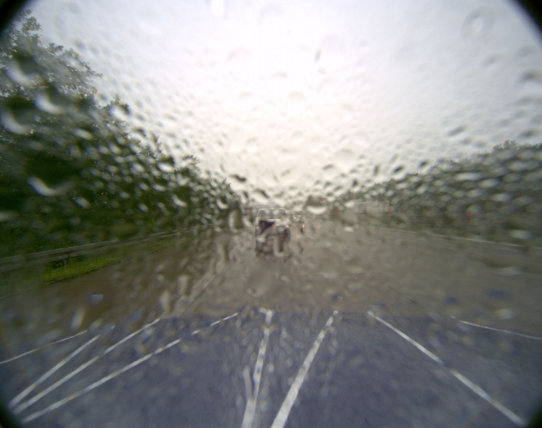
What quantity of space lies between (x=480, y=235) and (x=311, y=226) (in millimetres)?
14531

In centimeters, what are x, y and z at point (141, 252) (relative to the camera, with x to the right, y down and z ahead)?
(-584, 164, 854)

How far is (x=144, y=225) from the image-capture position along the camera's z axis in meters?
17.6

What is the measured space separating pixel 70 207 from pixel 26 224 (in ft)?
6.20

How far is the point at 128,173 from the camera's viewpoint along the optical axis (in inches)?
504

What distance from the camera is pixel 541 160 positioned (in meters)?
27.3

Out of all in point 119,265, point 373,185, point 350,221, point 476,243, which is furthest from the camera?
point 373,185

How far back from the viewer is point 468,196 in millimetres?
37138

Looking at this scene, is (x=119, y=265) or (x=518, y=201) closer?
(x=119, y=265)

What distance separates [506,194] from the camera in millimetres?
32126

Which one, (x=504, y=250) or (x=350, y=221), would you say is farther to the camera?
(x=350, y=221)

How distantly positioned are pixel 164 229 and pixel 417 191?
194 ft

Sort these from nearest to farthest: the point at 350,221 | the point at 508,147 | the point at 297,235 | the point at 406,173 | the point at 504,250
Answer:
the point at 504,250, the point at 297,235, the point at 350,221, the point at 508,147, the point at 406,173

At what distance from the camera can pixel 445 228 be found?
1284 centimetres

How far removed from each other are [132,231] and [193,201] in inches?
396

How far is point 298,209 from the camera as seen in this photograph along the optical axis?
3435cm

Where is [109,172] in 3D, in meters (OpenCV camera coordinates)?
(-9.45, -2.55, 11.10)

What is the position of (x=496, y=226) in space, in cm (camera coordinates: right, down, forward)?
(1198, 54, 1017)

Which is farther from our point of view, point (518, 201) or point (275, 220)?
point (518, 201)

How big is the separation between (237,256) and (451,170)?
56570 millimetres

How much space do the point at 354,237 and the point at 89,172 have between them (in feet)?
49.8

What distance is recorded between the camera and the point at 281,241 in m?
11.0

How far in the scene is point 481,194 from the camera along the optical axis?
117 feet
